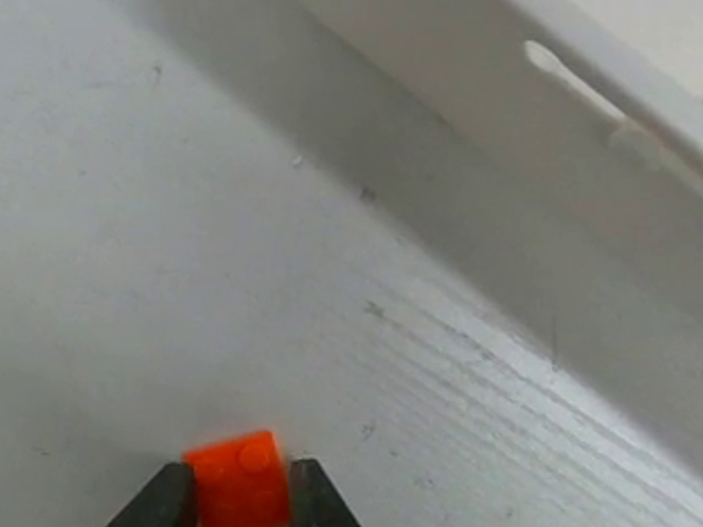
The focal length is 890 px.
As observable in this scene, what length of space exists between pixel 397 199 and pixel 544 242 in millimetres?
26

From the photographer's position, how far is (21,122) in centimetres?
15.9

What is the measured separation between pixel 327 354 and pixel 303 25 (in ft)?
0.193

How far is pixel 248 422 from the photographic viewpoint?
15.1 centimetres

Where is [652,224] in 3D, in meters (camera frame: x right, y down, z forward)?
(0.043, -0.005, 0.132)

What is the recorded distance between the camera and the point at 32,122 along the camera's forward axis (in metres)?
0.159

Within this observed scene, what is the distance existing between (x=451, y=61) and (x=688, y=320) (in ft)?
0.206

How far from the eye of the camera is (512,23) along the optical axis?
10.8 centimetres

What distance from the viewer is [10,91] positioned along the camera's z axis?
159mm

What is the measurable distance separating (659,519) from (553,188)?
59 millimetres

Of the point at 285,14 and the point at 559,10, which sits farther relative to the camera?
the point at 285,14

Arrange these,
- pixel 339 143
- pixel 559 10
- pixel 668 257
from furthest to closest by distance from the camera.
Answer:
1. pixel 339 143
2. pixel 668 257
3. pixel 559 10

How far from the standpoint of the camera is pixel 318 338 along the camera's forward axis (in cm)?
15.4

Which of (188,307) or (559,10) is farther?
(188,307)

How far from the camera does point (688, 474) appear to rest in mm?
153

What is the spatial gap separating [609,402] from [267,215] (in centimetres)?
6.7

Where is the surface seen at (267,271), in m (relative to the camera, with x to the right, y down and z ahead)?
(-0.015, 0.002, 0.156)

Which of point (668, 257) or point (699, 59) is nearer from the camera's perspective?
point (668, 257)

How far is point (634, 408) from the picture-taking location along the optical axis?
0.155 meters

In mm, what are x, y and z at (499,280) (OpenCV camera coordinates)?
(25, 3, 157)

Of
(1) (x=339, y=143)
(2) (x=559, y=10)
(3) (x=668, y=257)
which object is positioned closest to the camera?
(2) (x=559, y=10)

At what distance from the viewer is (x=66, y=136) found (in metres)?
0.158

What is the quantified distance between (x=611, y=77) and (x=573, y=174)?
3.7 centimetres
